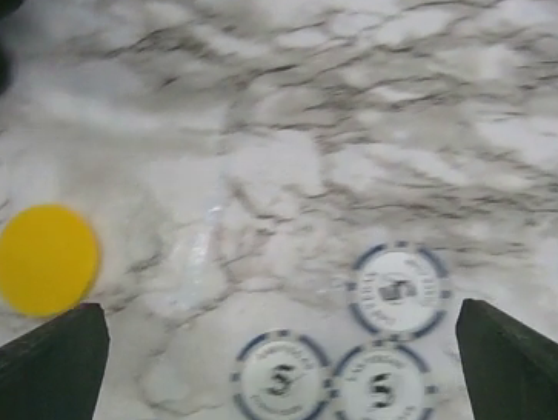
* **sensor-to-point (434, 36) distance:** 10 inches
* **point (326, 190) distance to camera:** 10 inches
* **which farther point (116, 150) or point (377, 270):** point (116, 150)
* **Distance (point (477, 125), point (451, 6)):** 2 inches
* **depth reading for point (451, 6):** 10 inches
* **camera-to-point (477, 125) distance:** 10 inches
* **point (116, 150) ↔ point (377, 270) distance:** 5 inches
